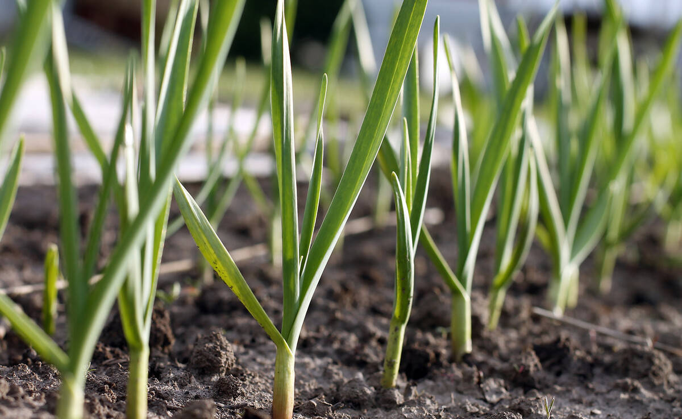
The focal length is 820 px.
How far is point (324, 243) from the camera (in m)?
0.33
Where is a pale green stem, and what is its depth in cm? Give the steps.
Pixel: (393, 353)
Endpoints: (387, 388), (399, 319)
Span in pixels = √((399 − 387)² + (388 − 319)²) = 70 px
Actual span ≈ 3.2 cm
Distance = focal length × actual span ÷ span in pixels = 820 × 3.2 ÷ 70 = 37.5 cm
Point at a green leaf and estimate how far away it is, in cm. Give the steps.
Pixel: (502, 139)
Endpoints: (468, 285), (553, 8)
Span in pixels = √((553 − 468)² + (285 − 8)²) = 290 px
Actual span ≈ 14.1 cm
Distance = focal length × actual span ÷ span in pixels = 820 × 14.1 ÷ 290 = 39.9 cm
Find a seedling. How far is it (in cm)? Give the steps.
Pixel: (408, 218)
Endpoints: (389, 388), (439, 16)
Span in pixels = √((439 − 389)² + (388 − 16)²) = 375 px
Actual span ≈ 16.3 cm
Distance = focal length × actual span ÷ span in pixels = 820 × 16.3 ÷ 375 = 35.6 cm
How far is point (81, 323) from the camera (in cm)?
27.1
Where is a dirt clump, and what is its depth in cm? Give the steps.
Pixel: (212, 355)
Endpoints: (190, 367), (231, 344)
Span in pixels = √((231 − 190)² + (367 − 344)²) = 47 px
Actual span ≈ 2.2 cm
Distance = focal length × actual span ÷ span in pixels = 820 × 2.2 ÷ 47 = 38.4 cm
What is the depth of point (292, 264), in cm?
32.5
